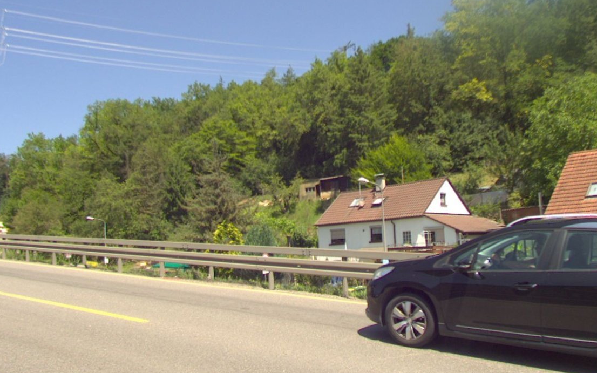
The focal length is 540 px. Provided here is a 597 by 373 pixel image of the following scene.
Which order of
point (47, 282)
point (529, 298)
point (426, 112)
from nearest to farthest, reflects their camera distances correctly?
point (529, 298), point (47, 282), point (426, 112)

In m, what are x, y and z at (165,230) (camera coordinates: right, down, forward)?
(-18.91, 6.04, 75.29)

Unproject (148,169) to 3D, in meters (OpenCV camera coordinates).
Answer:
(-21.56, -2.44, 76.16)

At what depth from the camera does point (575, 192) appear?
32.9m

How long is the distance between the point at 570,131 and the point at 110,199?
53.4 m

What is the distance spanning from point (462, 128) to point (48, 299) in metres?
60.8

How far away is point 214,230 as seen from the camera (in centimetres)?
4383

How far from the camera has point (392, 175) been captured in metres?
52.8

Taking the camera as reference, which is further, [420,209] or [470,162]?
[470,162]

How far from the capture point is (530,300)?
5808mm

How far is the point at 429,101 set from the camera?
72099 millimetres

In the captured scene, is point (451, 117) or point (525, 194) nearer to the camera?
point (525, 194)

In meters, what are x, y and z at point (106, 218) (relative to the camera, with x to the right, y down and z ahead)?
(-25.74, 4.21, 70.62)

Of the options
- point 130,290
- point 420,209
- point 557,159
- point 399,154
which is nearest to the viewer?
point 130,290

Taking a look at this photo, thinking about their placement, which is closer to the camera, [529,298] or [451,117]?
[529,298]

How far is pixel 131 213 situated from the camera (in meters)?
70.4

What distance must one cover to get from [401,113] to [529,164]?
26.7 metres

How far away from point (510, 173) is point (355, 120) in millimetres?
18912

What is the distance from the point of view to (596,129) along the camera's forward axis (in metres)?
39.0

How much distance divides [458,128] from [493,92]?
7.62m

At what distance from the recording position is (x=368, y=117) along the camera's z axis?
62.3 metres

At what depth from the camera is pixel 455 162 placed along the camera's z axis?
212 ft

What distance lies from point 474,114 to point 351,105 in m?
16.0
